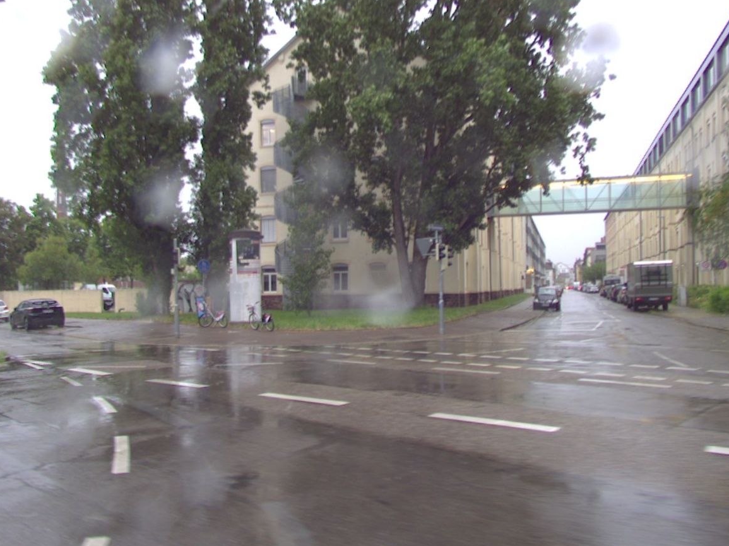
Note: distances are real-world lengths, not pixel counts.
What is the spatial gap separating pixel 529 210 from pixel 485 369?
49631mm

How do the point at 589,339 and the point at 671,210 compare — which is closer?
the point at 589,339

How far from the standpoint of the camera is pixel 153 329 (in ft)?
94.8

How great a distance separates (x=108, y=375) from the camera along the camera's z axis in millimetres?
12458

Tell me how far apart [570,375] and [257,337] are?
13.8 meters

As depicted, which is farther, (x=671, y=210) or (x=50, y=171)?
(x=671, y=210)

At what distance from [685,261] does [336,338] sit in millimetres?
51787

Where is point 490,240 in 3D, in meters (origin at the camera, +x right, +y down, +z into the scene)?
(12.36, -3.14, 63.10)

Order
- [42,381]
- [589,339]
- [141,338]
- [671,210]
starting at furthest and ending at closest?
[671,210], [141,338], [589,339], [42,381]

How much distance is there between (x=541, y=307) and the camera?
4541 cm

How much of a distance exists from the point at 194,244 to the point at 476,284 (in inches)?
929

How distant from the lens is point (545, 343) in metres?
18.4

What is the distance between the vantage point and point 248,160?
3305cm

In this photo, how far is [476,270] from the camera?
48500mm

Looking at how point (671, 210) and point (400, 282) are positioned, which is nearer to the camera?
point (400, 282)

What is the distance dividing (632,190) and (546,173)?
1101 inches

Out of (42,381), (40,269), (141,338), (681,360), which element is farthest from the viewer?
(40,269)

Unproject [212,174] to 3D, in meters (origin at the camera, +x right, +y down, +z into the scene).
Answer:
(-7.58, -4.75, 31.07)

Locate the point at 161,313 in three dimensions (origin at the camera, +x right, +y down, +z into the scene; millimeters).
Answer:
(-11041, 2112, 33587)

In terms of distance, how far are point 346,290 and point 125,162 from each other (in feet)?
90.3

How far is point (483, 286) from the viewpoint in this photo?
53.6 metres

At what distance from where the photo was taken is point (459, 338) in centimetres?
2187

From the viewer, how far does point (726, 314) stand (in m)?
33.5
